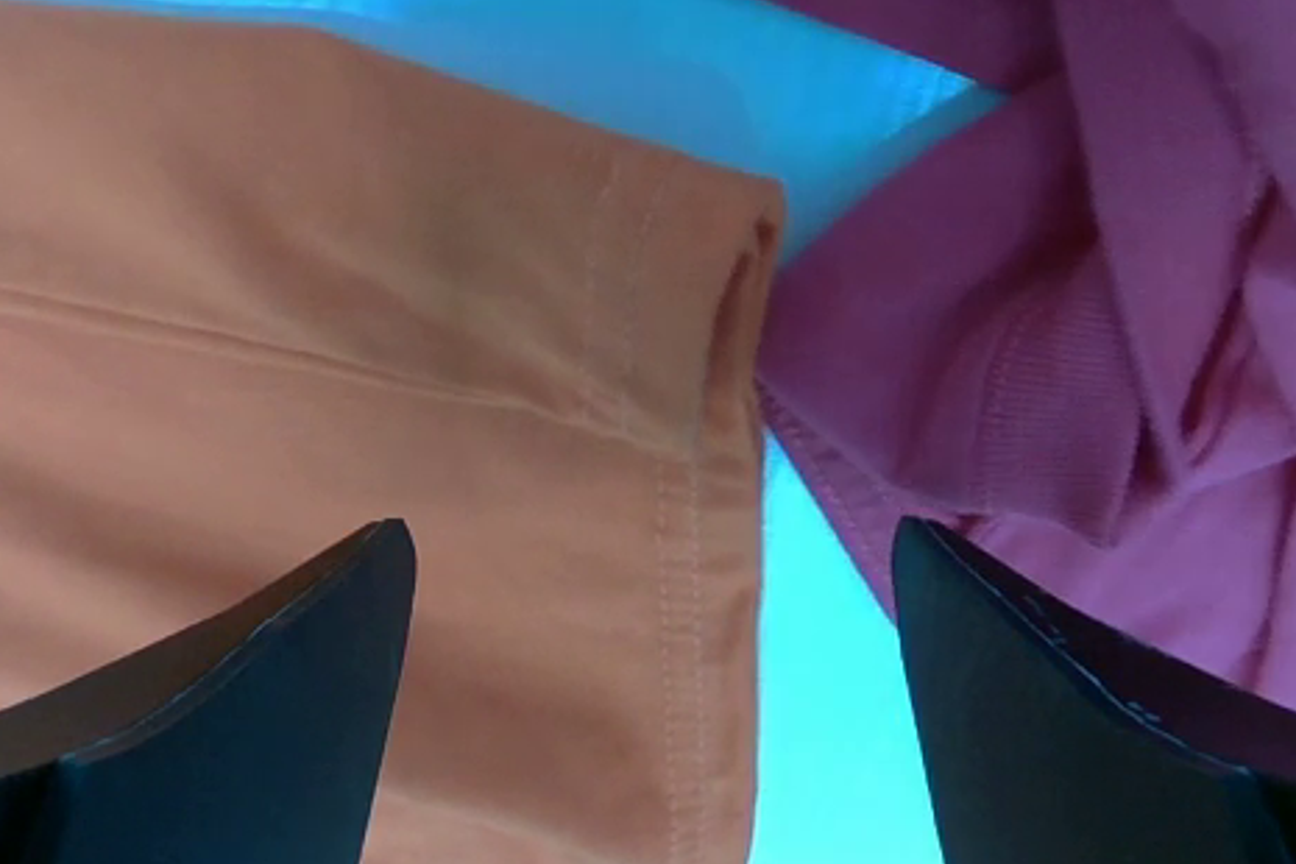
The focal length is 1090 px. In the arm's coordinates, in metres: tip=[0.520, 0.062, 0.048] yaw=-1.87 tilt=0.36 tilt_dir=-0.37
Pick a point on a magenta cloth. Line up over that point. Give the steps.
Magenta cloth: at (1191, 333)
Spot straight below the gripper: (646, 427)
Error right in the image ≈ 0.070 m
Error up in the image ≈ 0.029 m
Image right, in the arm's axes = (cos(yaw), sin(yaw)) = (cos(-1.87), sin(-1.87)) = (-0.295, -0.956)
Image up, in the arm's axes = (-sin(yaw), cos(yaw)) = (0.956, -0.295)
Move = error right × image right + error up × image up = 0.070 × (-0.295, -0.956) + 0.029 × (0.956, -0.295) = (0.007, -0.075) m
Target = tip + move = (0.520, 0.062) + (0.007, -0.075) = (0.527, -0.013) m
Distance to move = √(0.007² + (-0.075)²) = 0.075 m
Lined up already (within 0.02 m)? 0.075 ≥ 0.02, so no
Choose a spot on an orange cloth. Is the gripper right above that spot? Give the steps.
Orange cloth: at (143, 299)
Spot straight below the gripper: (646, 427)
Error right in the image ≈ -0.074 m
Error up in the image ≈ 0.025 m
Image right, in the arm's axes = (cos(yaw), sin(yaw)) = (cos(-1.87), sin(-1.87)) = (-0.295, -0.956)
Image up, in the arm's axes = (-sin(yaw), cos(yaw)) = (0.956, -0.295)
Move = error right × image right + error up × image up = -0.074 × (-0.295, -0.956) + 0.025 × (0.956, -0.295) = (0.046, 0.063) m
Target = tip + move = (0.520, 0.062) + (0.046, 0.063) = (0.566, 0.125) m
Distance to move = √(0.046² + 0.063²) = 0.078 m
Lined up (within 0.02 m)? 0.078 ≥ 0.02, so no
